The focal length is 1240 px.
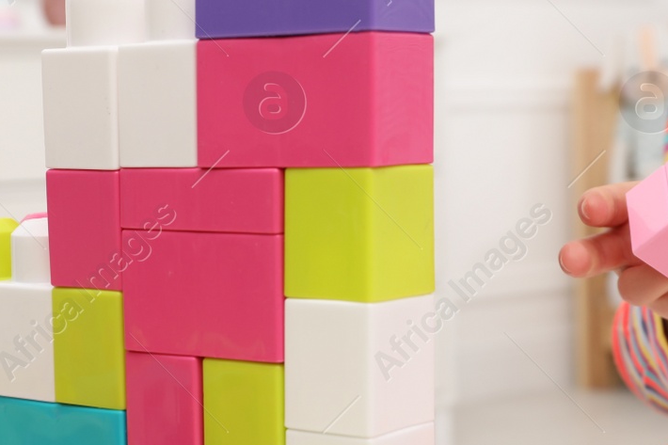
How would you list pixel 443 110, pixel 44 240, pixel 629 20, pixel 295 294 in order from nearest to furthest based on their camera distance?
pixel 295 294, pixel 44 240, pixel 443 110, pixel 629 20

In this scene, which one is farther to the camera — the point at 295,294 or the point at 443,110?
the point at 443,110

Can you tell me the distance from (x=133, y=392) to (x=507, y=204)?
1933 mm

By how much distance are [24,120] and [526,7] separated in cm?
110

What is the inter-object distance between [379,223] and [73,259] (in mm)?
139

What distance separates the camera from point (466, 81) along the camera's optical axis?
7.40 ft

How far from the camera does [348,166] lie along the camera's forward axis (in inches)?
15.5

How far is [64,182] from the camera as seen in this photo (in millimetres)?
476

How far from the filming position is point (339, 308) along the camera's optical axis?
395 mm

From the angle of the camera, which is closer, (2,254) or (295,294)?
(295,294)

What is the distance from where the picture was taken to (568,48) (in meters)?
2.43

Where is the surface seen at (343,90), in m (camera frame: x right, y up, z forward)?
(0.00, 0.04, 0.39)

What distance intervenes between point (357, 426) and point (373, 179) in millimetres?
79

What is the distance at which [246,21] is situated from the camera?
1.37ft

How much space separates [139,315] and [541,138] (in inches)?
79.1

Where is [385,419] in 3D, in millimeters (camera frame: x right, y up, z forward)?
(16, -63, 397)

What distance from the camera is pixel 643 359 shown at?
741 millimetres

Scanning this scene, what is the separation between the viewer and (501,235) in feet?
7.67

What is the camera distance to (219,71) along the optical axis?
1.39 feet

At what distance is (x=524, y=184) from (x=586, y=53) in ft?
1.01

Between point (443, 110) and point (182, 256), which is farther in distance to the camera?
point (443, 110)

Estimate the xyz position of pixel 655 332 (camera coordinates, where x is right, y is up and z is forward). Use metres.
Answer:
(0.19, -0.07, 0.72)

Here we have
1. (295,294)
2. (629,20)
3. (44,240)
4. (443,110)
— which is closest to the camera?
(295,294)
